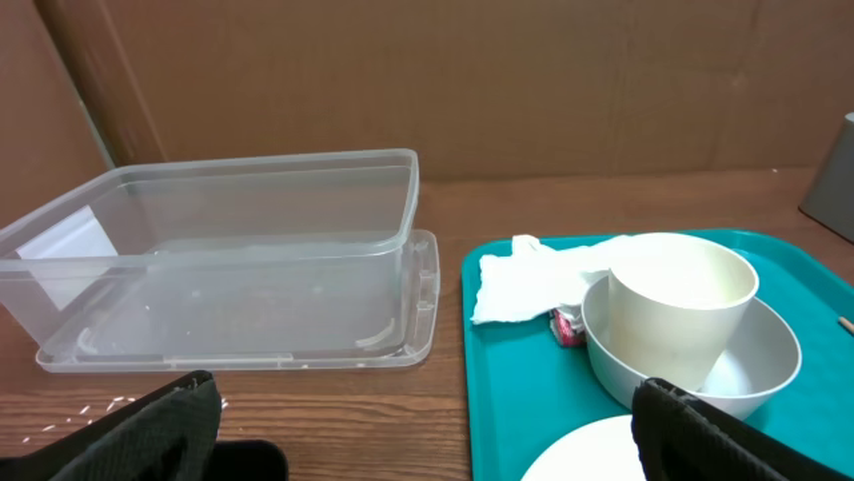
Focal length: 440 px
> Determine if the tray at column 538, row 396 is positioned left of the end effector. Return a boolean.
False
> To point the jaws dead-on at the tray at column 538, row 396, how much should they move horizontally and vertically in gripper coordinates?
7 centimeters right, 15 centimeters down
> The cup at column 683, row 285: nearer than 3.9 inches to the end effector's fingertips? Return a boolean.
False
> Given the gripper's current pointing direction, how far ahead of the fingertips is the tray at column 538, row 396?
14 centimeters
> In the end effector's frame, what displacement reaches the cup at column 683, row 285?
16 centimeters right, 7 centimeters down, 16 centimeters forward
